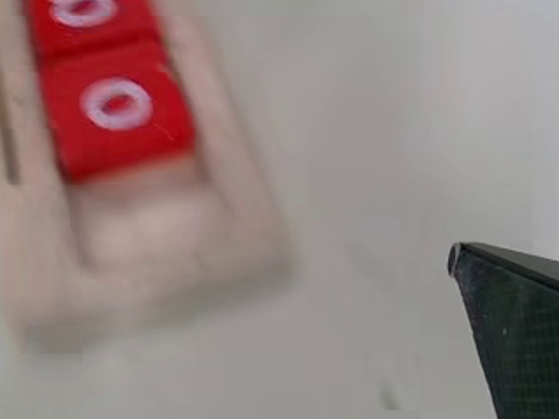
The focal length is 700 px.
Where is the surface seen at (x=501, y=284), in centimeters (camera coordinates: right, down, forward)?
(2.9, 1.0, 9.6)

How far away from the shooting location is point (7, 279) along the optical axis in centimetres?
13.7

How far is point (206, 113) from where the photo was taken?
16.3cm

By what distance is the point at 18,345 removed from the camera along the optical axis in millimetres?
136

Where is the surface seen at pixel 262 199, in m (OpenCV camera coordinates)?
(-0.004, -0.002, 0.156)

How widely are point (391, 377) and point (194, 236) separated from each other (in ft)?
0.163

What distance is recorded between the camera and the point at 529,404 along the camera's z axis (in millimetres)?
88

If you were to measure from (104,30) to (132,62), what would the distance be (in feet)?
0.038

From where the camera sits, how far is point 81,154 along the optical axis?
0.488 ft

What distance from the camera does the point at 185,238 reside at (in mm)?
150

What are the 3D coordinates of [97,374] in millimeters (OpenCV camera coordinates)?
(-36, 33, 136)

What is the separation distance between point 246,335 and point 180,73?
0.214 feet

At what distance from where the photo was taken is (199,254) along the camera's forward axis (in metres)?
0.148

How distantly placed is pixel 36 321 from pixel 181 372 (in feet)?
0.104

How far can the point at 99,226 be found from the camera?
0.148 m

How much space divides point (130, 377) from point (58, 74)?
0.237ft

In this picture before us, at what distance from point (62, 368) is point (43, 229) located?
0.029 metres

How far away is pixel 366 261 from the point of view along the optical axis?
6.06 inches
